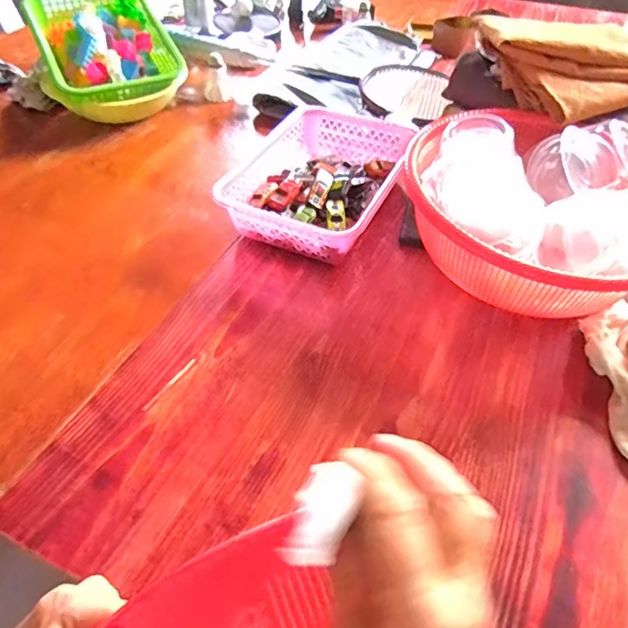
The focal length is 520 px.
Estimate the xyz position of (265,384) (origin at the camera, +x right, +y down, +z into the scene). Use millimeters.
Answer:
(-53, 77, 576)

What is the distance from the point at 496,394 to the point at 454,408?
0.055 metres

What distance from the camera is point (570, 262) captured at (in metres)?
0.584

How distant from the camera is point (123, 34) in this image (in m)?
1.004

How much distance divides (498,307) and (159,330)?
1.373 feet

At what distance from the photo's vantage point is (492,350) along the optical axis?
1.990ft

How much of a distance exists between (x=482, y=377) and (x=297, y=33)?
3.569ft

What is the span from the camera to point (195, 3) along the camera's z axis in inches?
46.67

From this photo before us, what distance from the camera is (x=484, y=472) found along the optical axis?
1.649 feet

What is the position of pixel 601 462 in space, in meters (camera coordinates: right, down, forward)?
(0.283, 0.146, 0.505)

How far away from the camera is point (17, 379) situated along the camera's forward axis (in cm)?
59.2

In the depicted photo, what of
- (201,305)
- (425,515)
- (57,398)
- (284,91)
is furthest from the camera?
(284,91)

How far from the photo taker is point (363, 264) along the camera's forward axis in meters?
0.707

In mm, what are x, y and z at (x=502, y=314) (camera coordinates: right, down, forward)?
(235, 1, 642)

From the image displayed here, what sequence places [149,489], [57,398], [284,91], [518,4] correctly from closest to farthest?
[149,489], [57,398], [284,91], [518,4]

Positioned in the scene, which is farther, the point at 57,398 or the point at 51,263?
the point at 51,263

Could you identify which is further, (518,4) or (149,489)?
(518,4)

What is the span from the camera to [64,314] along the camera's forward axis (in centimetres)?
65.6

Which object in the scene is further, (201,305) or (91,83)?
(91,83)

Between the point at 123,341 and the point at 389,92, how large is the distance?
2.383ft

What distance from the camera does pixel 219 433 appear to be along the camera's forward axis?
53.2 cm

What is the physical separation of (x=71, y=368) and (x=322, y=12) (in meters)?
1.164

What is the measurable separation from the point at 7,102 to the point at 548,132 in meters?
0.987
